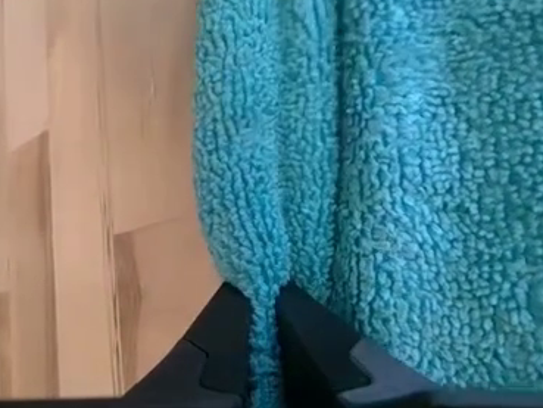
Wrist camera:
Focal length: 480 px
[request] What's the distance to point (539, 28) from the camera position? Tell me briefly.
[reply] The camera sees point (539, 28) at a depth of 0.11 meters.
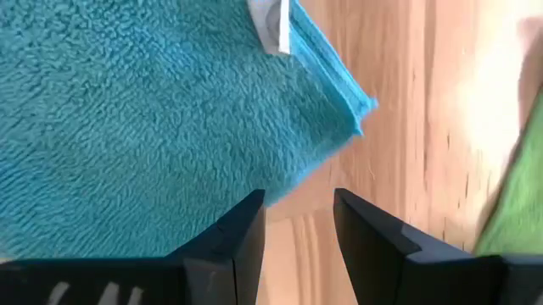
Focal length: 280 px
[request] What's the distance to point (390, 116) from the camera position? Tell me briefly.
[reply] The camera sees point (390, 116) at a depth of 0.13 meters.
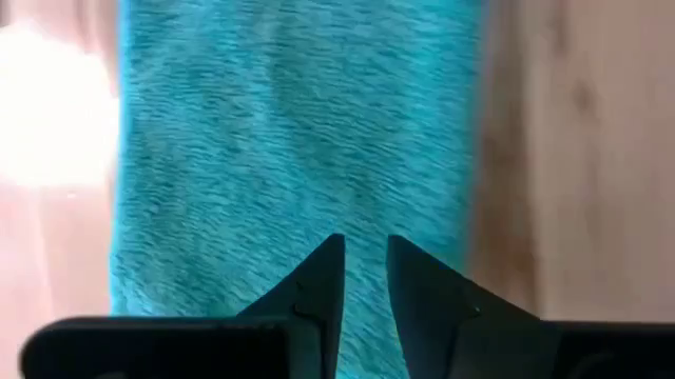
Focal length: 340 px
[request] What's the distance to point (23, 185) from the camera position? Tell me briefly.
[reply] The camera sees point (23, 185) at a depth of 0.17 meters.
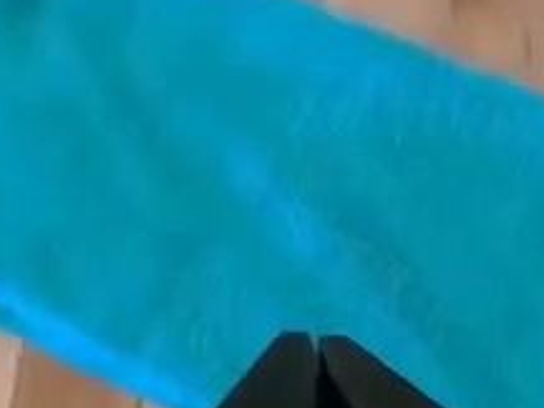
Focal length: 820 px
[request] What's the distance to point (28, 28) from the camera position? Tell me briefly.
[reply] The camera sees point (28, 28) at a depth of 0.30 meters.
